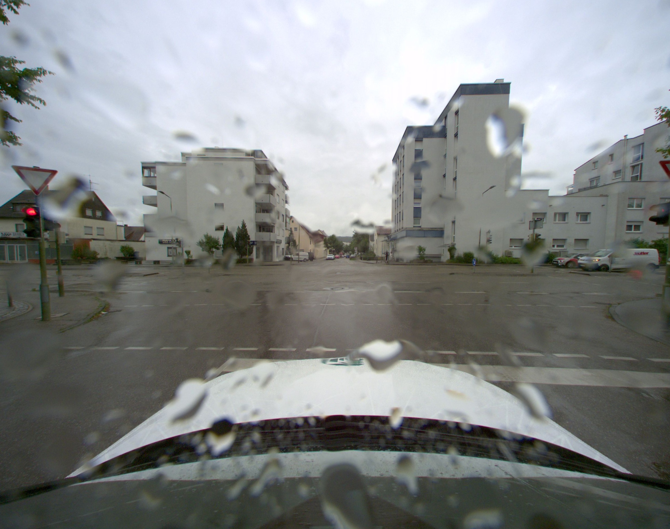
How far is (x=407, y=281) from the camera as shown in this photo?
53.4ft

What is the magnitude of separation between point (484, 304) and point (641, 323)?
3630mm

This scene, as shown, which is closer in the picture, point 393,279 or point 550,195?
point 393,279

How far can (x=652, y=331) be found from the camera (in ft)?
18.6

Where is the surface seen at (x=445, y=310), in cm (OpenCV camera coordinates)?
(336, 147, 795)

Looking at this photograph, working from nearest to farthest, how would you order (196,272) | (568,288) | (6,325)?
(6,325), (568,288), (196,272)

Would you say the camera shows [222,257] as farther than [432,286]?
Yes

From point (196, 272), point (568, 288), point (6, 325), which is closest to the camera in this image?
point (6, 325)

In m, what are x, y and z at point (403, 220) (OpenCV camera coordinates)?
(9.92, -6.49, 38.68)

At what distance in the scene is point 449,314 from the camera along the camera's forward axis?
734 cm

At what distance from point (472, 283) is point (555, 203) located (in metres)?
26.2

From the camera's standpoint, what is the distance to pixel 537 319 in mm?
6776

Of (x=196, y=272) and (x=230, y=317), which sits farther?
(x=196, y=272)

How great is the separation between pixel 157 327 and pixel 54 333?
7.34 ft

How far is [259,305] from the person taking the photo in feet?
30.0

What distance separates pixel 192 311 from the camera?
8.19m

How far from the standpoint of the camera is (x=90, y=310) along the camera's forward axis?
8605 mm

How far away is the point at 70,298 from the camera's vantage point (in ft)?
35.3

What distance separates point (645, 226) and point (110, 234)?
75415 mm

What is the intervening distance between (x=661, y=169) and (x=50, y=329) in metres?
15.6

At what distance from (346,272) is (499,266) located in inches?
667

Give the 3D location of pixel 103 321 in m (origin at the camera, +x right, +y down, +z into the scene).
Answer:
(-6.71, 1.65, 7.11)

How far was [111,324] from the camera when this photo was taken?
22.1 ft
